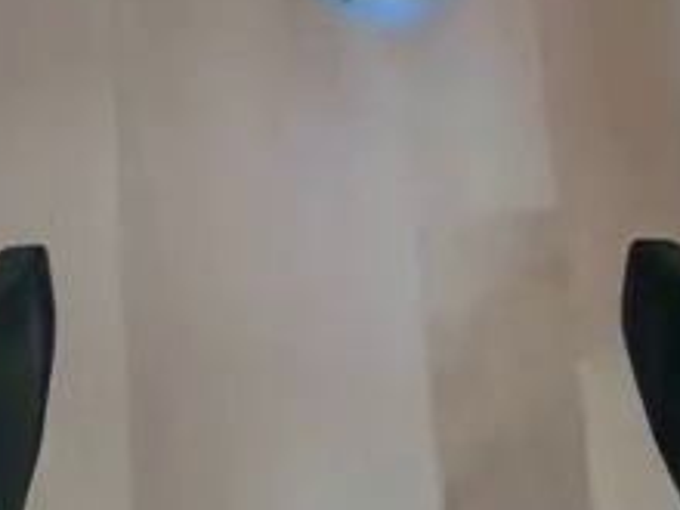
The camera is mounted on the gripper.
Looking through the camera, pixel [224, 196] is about 12 in away.
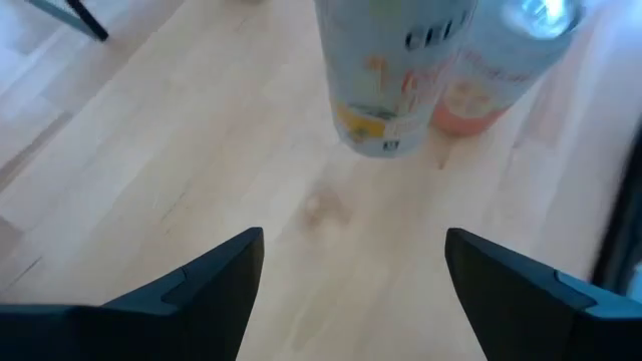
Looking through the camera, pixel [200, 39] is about 13 in away.
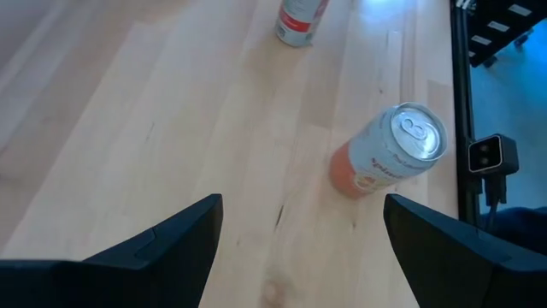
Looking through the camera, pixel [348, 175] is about 12 in away.
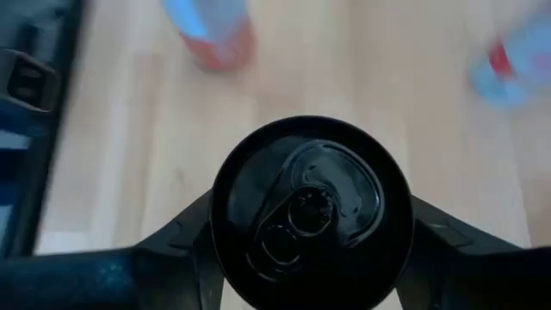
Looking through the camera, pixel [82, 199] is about 10 in away.
